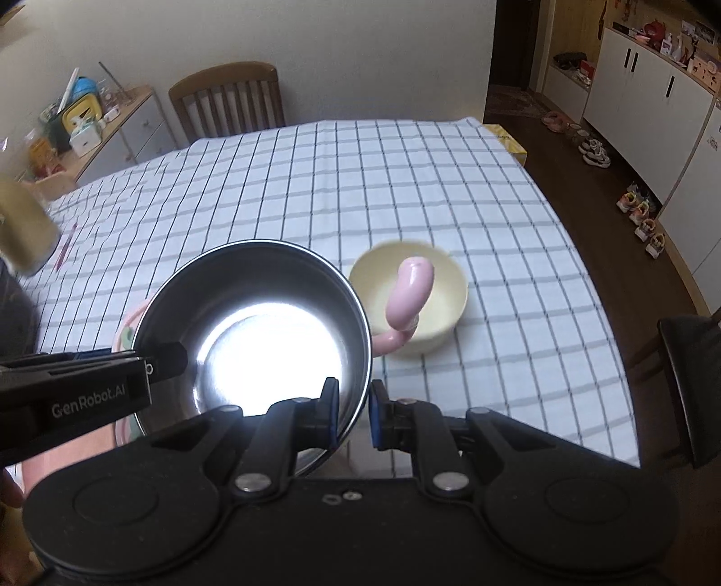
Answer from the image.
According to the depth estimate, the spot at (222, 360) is 6.8 inches from the camera.
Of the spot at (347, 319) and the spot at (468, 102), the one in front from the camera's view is the spot at (347, 319).
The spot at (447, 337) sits 13.4 inches from the camera.
